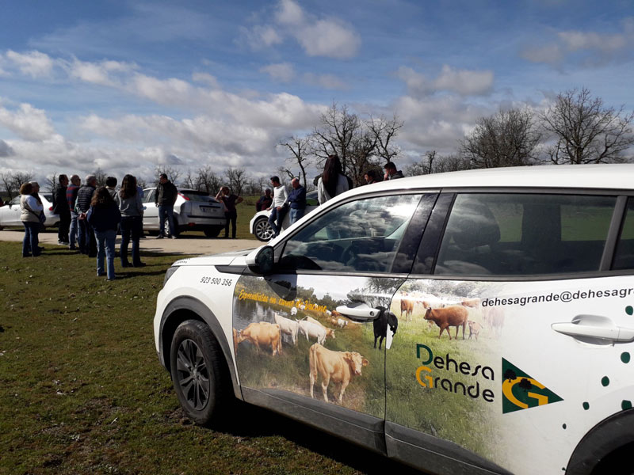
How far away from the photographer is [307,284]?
117 inches

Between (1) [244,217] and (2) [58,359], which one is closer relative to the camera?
(2) [58,359]

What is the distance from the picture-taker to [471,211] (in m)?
2.48

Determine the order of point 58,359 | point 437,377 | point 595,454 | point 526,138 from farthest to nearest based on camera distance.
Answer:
1. point 526,138
2. point 58,359
3. point 437,377
4. point 595,454

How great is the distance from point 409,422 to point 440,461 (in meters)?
0.20

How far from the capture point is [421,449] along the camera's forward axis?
2.36 m

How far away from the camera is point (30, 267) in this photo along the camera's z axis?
442 inches

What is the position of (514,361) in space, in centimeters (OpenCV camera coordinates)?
(75, 47, 204)

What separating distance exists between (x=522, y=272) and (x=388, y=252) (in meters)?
0.77

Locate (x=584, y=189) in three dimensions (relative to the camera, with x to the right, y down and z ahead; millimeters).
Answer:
(1051, -188, 2123)

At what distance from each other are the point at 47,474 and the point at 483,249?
9.17 ft

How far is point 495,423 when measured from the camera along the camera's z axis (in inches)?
82.9

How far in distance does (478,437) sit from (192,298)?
2.19 metres

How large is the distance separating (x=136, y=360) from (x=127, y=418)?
1433 millimetres

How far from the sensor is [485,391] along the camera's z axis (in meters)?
2.12

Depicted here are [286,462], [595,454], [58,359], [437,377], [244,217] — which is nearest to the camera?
[595,454]

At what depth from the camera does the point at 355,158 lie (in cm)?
7450

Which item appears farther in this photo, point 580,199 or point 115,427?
point 115,427

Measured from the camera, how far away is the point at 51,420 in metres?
3.91

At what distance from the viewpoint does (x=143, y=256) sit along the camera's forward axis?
1192cm

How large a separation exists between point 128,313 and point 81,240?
19.4ft

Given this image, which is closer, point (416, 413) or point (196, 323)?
point (416, 413)

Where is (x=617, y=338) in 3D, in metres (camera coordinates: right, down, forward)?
(1.00, 0.33, 1.79)
